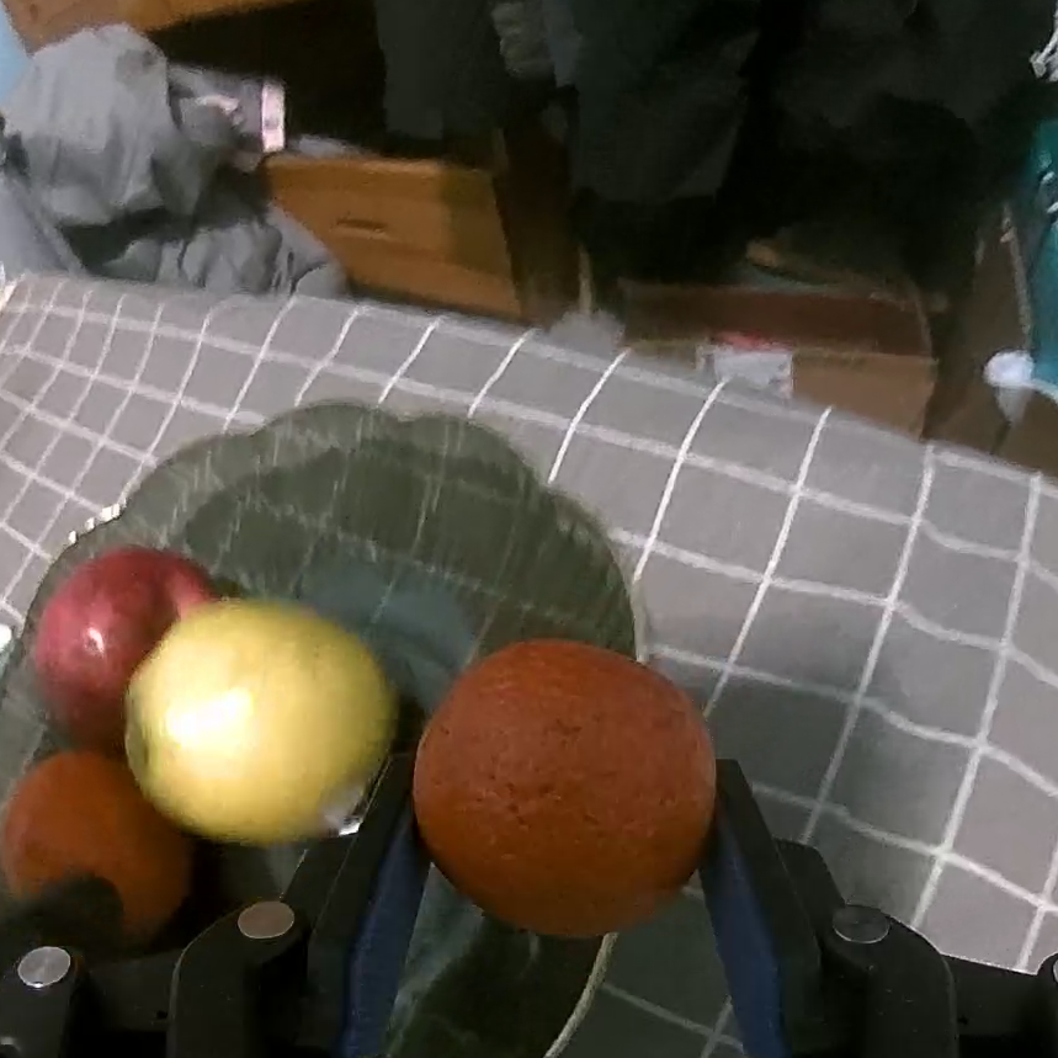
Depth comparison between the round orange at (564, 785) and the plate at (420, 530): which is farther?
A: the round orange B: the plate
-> B
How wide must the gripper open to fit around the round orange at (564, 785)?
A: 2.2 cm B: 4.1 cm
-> B
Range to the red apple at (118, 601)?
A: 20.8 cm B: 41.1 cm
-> A
